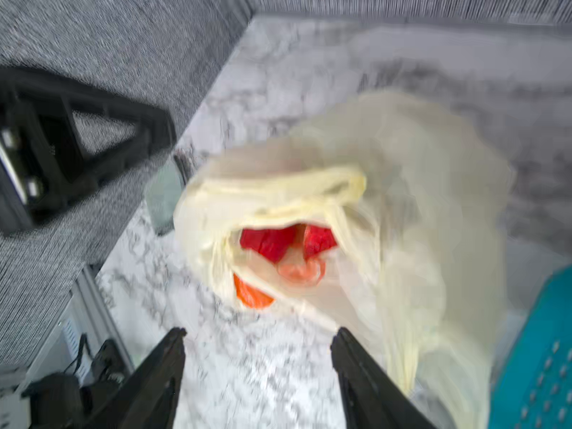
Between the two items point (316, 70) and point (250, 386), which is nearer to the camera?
point (250, 386)

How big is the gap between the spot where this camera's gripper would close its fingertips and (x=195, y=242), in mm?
175

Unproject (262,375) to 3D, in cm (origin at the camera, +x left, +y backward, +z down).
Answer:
(3.4, -33.4, 20.7)

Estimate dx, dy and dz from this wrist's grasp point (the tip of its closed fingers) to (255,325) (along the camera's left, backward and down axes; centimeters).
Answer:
(3.7, -26.3, 10.6)

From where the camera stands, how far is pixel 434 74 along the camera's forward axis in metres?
0.371

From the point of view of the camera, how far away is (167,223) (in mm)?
464

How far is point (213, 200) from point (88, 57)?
1.437 feet

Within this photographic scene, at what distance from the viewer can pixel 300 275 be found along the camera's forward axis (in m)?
0.261

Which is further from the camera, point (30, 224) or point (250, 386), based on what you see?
point (250, 386)

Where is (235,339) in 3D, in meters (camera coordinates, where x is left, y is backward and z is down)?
(0.080, -0.363, 0.178)

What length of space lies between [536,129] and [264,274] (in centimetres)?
34.5

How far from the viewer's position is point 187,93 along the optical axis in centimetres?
55.4

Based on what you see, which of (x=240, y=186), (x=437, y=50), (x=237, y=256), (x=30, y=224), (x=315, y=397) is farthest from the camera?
(x=437, y=50)

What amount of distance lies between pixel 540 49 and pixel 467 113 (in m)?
0.104

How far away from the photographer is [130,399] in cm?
5.9

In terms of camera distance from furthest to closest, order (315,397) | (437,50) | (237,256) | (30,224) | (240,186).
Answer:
1. (437,50)
2. (315,397)
3. (237,256)
4. (240,186)
5. (30,224)

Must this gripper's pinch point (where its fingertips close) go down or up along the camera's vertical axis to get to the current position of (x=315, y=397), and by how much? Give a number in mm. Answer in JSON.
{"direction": "down", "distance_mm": 160}

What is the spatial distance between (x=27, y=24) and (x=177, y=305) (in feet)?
1.627

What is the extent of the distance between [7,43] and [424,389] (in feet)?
2.360

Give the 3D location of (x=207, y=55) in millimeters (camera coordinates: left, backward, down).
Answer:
(187, -543, -351)

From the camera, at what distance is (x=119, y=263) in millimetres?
517

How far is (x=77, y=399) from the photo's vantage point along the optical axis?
336 mm

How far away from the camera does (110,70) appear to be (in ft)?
1.411

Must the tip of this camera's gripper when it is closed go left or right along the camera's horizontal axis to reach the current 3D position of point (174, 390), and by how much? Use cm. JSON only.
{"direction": "left", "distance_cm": 3.0}

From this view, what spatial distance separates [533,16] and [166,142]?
445mm

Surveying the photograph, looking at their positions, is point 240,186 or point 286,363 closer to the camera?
point 240,186

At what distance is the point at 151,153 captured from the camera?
134 mm
